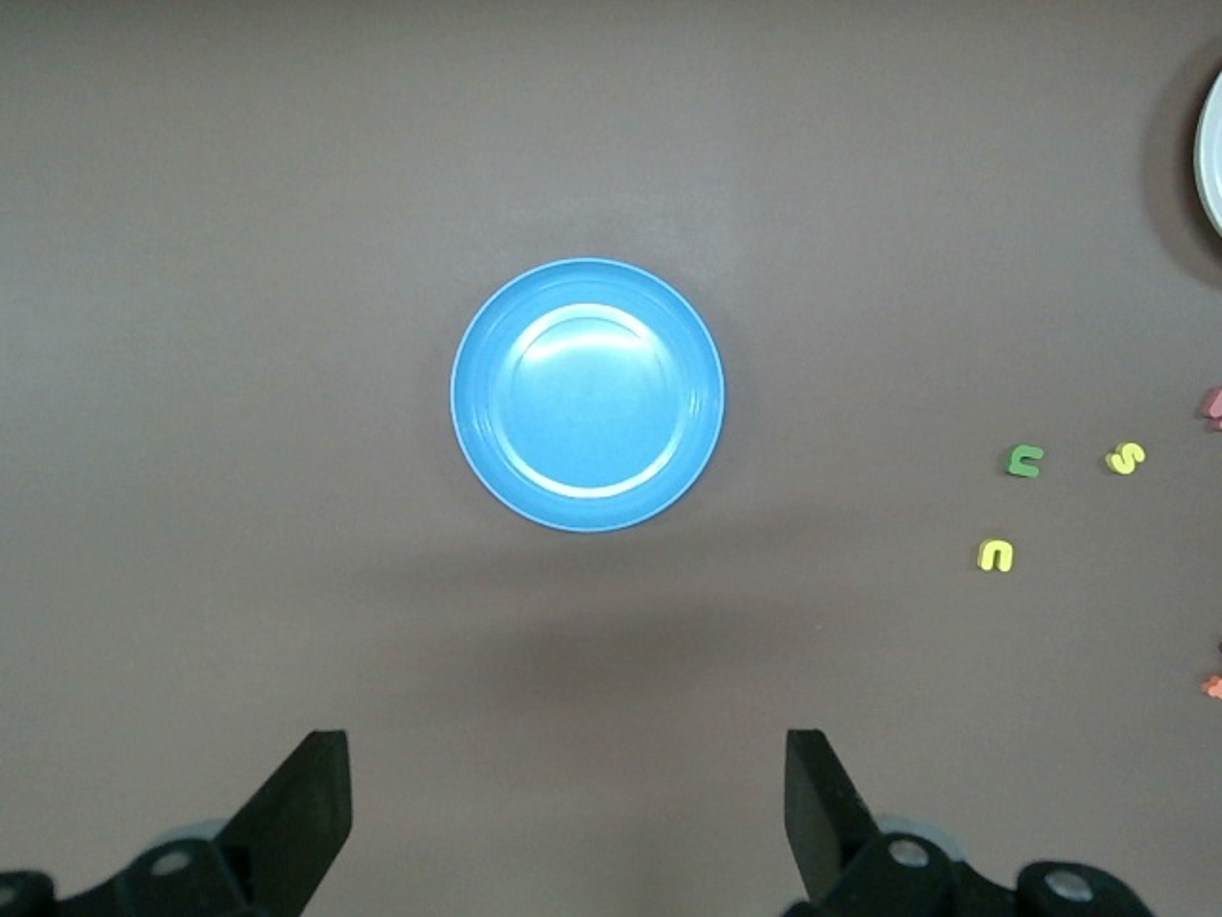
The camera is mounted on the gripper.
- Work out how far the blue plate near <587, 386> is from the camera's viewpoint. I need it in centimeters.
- 55.0 cm from the camera.
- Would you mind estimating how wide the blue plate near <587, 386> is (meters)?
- Around 0.198 m, I'd say.
